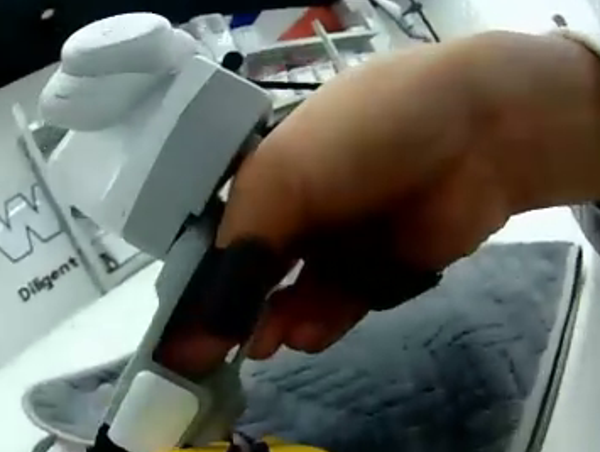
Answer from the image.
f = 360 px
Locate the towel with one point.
x=436, y=386
